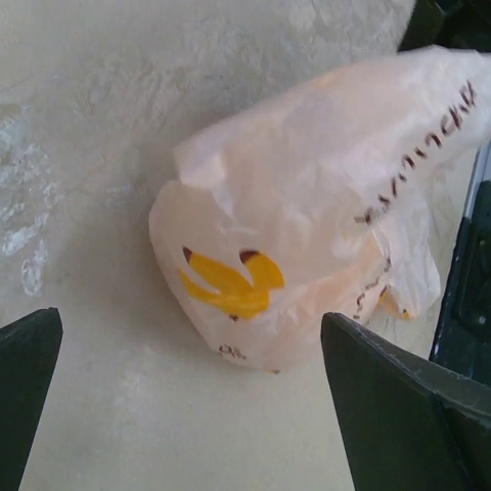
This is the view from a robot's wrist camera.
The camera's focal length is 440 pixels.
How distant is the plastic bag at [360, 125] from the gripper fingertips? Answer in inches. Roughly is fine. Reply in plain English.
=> It measures 4 inches.
